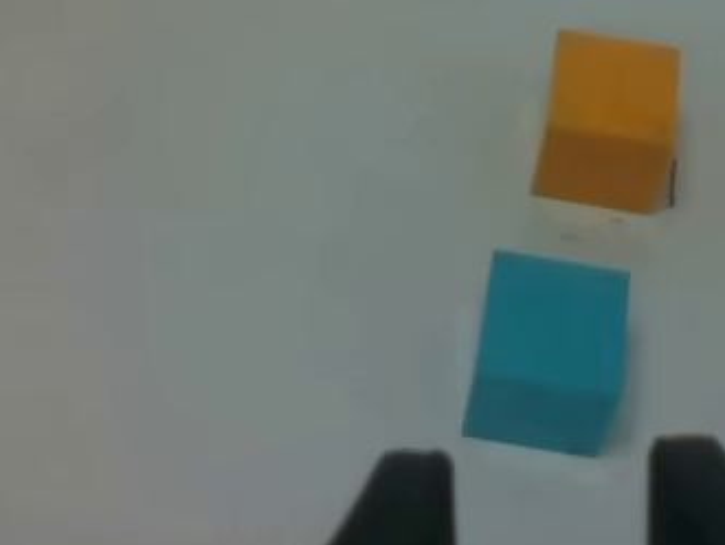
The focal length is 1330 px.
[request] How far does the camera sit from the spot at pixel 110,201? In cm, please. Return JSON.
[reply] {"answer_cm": 42.2}
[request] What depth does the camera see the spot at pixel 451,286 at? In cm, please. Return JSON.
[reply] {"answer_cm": 41.1}
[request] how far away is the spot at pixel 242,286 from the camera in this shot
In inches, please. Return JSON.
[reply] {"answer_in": 16.0}
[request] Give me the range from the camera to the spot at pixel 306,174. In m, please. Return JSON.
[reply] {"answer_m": 0.431}
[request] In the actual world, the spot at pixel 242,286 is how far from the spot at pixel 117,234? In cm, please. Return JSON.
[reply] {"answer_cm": 4.2}
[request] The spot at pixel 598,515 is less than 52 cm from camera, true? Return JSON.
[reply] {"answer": true}
